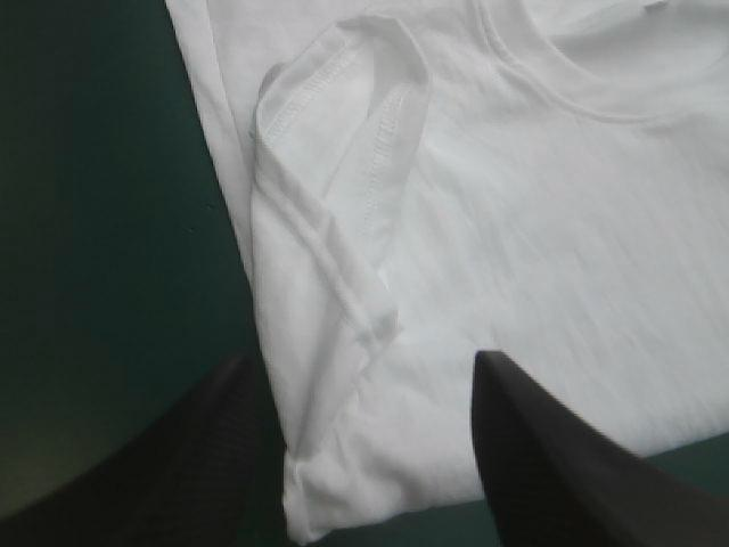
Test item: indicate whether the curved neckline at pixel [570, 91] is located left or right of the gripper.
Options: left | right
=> right
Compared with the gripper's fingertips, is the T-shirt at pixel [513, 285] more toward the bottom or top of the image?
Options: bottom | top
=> top
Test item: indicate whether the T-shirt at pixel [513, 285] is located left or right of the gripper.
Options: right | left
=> right
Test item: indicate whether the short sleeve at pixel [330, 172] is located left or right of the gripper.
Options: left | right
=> left
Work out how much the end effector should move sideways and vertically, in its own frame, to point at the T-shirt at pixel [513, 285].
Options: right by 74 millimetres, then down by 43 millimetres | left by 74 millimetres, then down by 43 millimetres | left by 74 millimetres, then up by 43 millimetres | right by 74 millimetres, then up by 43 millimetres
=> right by 74 millimetres, then down by 43 millimetres
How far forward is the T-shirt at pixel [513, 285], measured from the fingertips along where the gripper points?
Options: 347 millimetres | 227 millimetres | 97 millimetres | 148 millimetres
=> 148 millimetres
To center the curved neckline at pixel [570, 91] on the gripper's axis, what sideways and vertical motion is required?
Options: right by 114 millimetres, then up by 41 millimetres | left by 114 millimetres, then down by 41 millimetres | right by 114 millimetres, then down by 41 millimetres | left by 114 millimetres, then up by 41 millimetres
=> right by 114 millimetres, then up by 41 millimetres
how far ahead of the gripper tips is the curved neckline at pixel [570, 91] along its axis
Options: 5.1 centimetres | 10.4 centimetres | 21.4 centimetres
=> 21.4 centimetres
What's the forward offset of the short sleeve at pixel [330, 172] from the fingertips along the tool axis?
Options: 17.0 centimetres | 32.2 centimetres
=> 17.0 centimetres
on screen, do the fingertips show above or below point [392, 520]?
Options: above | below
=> above
